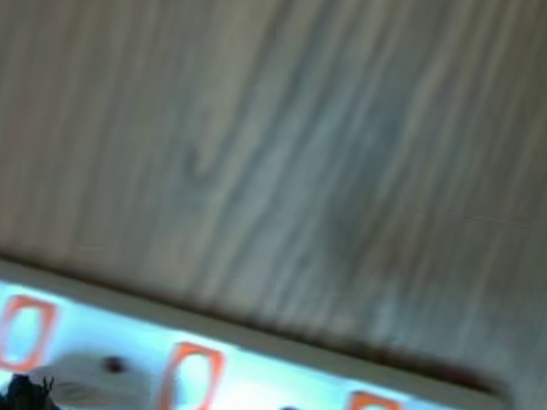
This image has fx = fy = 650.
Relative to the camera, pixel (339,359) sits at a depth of 20.2 cm.
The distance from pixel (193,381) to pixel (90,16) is 12.0 cm.
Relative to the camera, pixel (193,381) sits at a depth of 19.9 cm.
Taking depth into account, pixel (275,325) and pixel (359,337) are 2.8 cm apart.
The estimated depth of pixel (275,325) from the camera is 21.4 cm.
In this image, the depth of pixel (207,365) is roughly 19.9 cm.
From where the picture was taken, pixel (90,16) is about 22.1 cm away.
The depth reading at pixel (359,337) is 20.6 cm.
